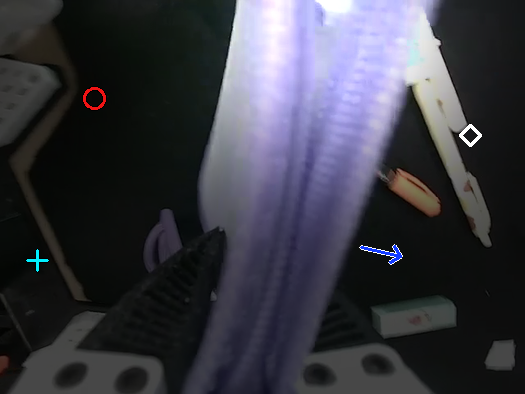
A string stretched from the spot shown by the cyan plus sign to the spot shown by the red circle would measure 11.7 centimeters.
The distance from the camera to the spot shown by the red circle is 24.6 centimeters.
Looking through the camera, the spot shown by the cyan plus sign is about 25.4 centimeters away.
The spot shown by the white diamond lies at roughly 27.8 centimeters from the camera.
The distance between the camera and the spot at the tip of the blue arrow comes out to 28.2 centimeters.
